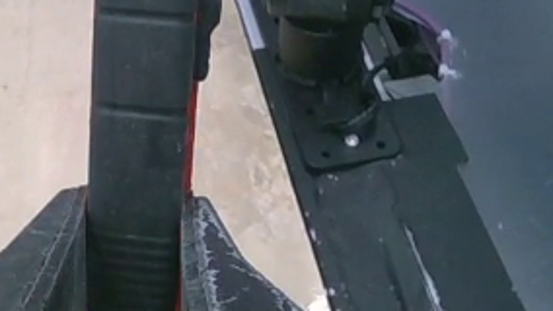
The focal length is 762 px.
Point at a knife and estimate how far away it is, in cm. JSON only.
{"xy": [154, 8], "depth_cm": 12.0}
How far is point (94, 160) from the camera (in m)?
0.127
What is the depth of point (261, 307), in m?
0.091
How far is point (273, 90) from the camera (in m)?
0.587
